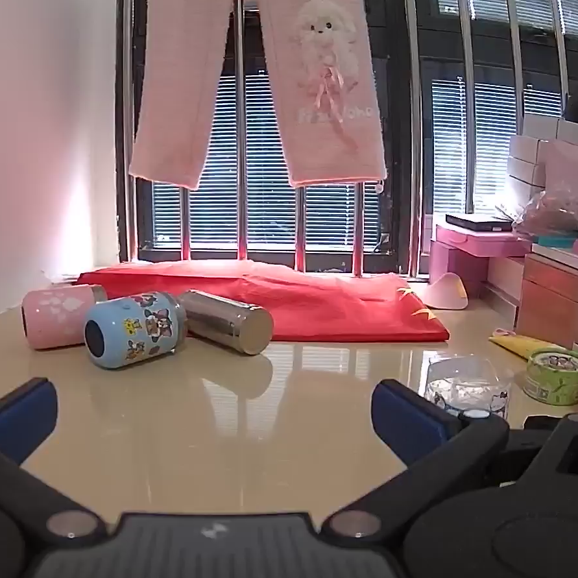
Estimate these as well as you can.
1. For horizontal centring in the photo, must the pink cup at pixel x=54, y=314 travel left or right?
right
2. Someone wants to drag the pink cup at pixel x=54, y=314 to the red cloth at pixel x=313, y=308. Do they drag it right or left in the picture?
right
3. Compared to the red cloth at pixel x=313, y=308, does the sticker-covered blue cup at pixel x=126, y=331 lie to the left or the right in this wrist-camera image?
left
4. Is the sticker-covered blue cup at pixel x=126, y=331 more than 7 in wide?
no
